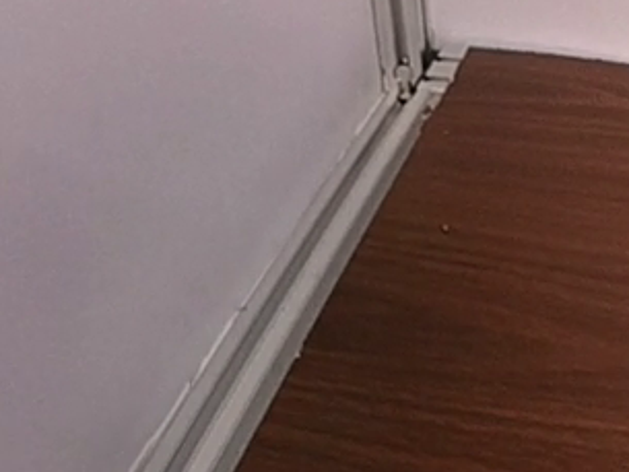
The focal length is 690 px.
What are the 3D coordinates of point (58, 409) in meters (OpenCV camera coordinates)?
(-0.090, 0.059, 0.227)

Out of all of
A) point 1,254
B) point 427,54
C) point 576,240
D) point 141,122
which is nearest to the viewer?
point 1,254

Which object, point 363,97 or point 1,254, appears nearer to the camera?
point 1,254

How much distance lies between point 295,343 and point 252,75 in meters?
0.136

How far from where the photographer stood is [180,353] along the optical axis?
0.972 ft

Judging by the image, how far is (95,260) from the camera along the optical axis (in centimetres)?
24.3

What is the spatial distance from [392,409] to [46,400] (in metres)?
0.121

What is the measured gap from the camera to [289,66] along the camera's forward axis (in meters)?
0.360

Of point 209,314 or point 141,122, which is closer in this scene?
point 141,122

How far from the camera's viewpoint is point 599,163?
0.324m

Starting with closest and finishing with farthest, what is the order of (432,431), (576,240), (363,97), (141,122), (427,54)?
(432,431), (141,122), (576,240), (363,97), (427,54)

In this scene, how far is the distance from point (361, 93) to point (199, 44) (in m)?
0.177

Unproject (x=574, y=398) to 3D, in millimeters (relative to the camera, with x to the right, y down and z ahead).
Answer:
(90, 56, 224)

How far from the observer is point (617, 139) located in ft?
1.105

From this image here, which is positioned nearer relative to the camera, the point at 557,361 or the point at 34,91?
the point at 34,91

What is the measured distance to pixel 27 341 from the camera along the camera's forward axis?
8.42 inches

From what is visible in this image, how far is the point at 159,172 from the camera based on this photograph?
275 mm

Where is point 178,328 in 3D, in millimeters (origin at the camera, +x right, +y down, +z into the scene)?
(-59, 39, 293)

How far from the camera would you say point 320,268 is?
0.989ft

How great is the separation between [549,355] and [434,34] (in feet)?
1.000

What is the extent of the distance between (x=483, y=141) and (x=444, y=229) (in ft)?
0.243

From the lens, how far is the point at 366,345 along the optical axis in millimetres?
261
